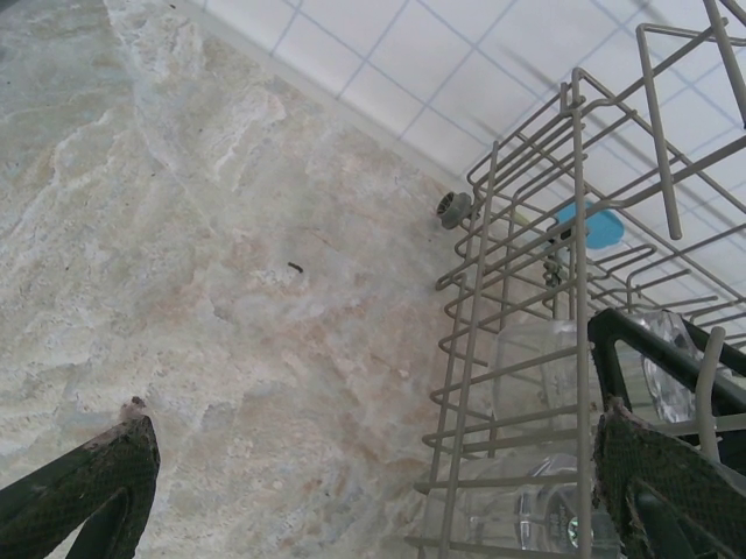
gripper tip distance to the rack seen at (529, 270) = 384 mm.
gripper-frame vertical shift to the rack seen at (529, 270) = 122 mm down.
